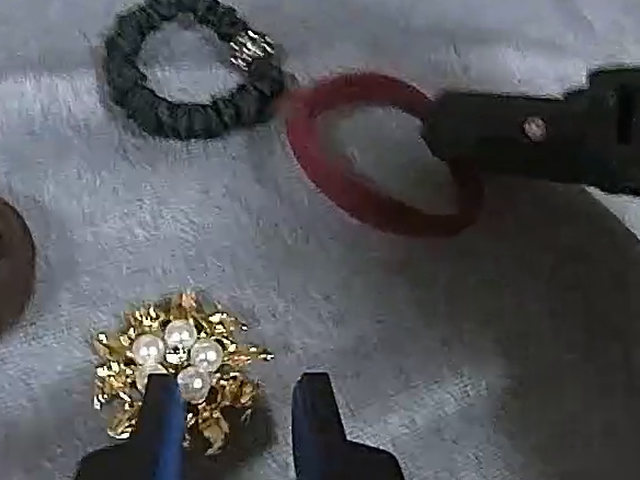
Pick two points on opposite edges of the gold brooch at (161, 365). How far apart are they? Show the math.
Physical size ≈ 3.4 cm
Endpoints: (97, 356), (253, 380)
Apparent size = √((253 − 97)² + (380 − 356)²) = 158 px
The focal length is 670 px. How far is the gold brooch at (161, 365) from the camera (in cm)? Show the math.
Distance from the camera = focal length × physical size / apparent size = 670 × 3.4 / 158 = 14.4 cm
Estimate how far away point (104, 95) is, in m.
0.18
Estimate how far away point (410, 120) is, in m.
0.20
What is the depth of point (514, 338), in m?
0.16
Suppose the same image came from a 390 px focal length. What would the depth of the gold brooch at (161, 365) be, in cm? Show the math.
Distance from the camera = focal length × physical size / apparent size = 390 × 3.4 / 158 = 8.4 cm
